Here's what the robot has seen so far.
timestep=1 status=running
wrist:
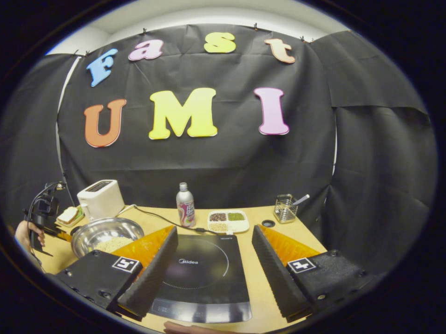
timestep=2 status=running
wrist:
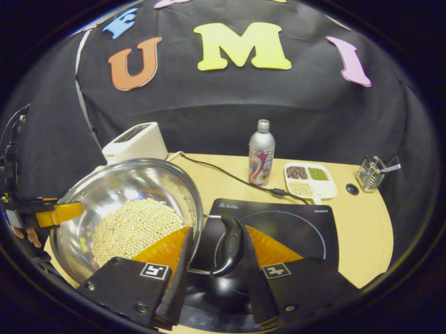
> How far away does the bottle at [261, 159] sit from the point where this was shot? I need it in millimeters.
356mm
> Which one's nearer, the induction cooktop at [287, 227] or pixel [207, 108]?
The induction cooktop at [287, 227]
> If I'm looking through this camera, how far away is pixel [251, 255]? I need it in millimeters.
83mm
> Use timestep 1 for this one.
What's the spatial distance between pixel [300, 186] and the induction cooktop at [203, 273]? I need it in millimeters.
754mm
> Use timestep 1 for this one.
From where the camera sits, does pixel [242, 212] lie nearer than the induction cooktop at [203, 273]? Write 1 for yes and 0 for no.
0
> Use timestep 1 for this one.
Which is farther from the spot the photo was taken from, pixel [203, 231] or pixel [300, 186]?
Pixel [300, 186]
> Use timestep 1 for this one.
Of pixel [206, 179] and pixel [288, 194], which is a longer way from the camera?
Pixel [206, 179]
